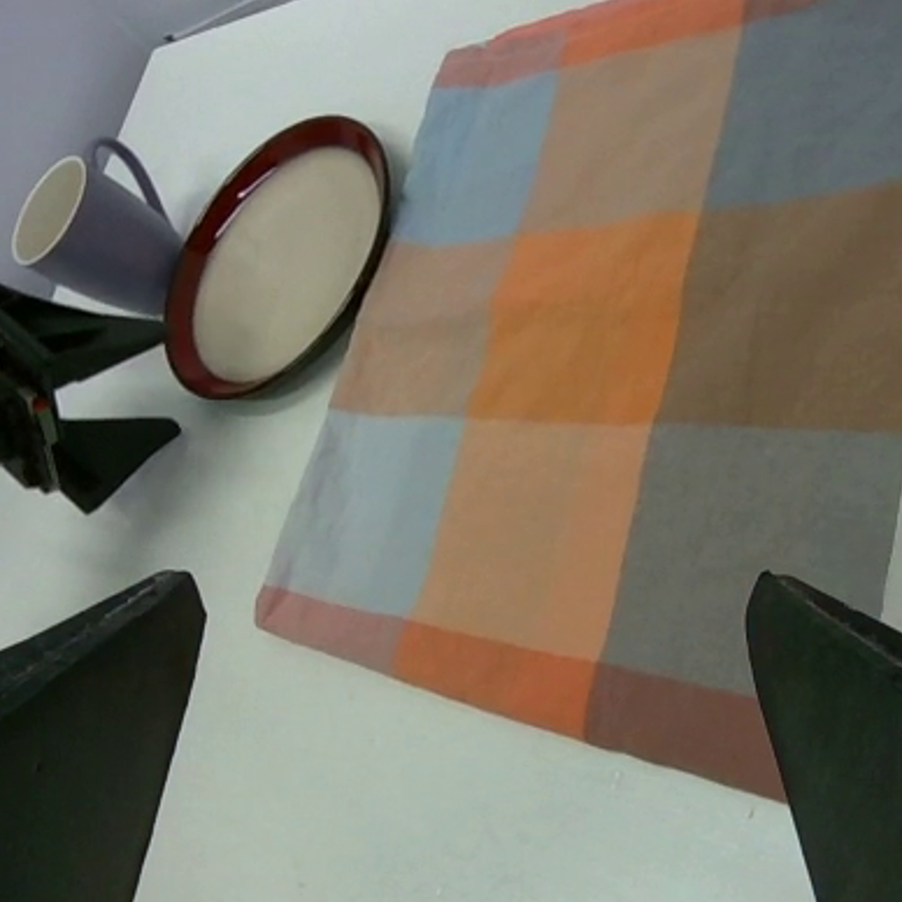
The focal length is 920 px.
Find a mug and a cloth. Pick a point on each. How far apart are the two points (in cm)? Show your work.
Mug: pixel (87, 233), depth ~ 60.2 cm
Cloth: pixel (805, 266), depth ~ 37.6 cm
Offset in the image plane ~ 39.7 cm
Depth offset = 60.2 - 37.6 = 22.6 cm
Straight-line distance = sqrt(offset in the image plane**2 + depth offset**2) = sqrt(39.7**2 + 22.6**2) = 45.7 cm
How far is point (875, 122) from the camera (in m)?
0.379
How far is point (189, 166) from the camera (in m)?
0.736
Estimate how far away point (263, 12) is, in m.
0.752
